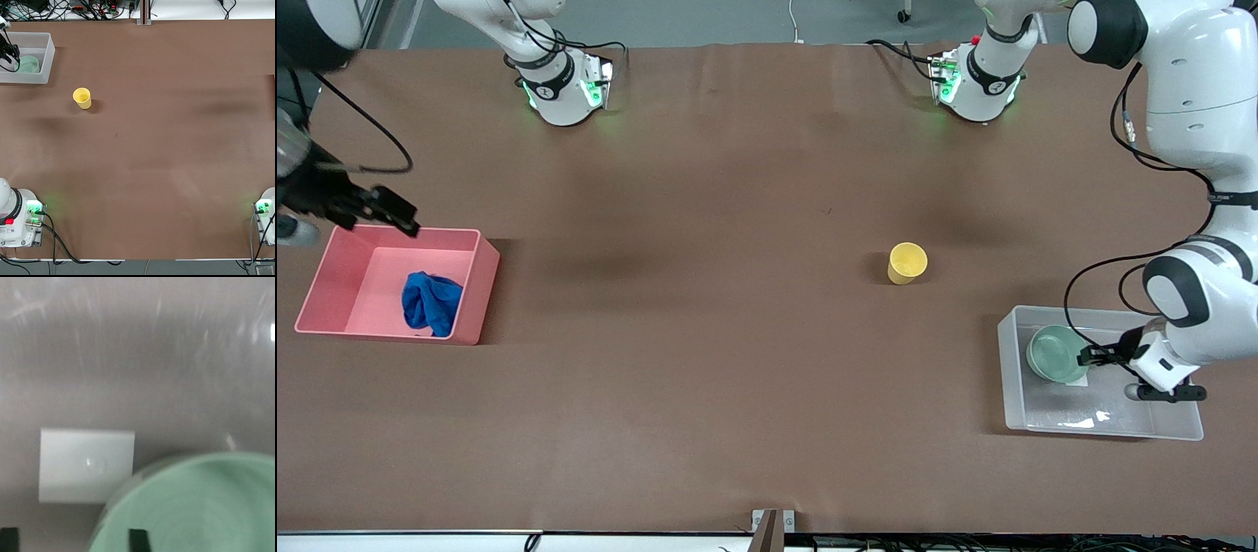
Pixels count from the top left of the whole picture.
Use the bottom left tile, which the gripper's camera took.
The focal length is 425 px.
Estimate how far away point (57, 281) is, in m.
0.196
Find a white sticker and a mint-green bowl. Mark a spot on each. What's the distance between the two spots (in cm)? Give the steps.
White sticker: pixel (85, 466), depth ≈ 21.0 cm
Mint-green bowl: pixel (236, 547), depth ≈ 22.4 cm
Difference in the image plane ≈ 9.1 cm
Depth difference = 22.4 - 21.0 = 1.4 cm
Straight-line distance = sqrt(difference in the image plane^2 + depth difference^2) = sqrt(9.1^2 + 1.4^2) = 9.2 cm
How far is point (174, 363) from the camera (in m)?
0.208
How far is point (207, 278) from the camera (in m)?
0.202
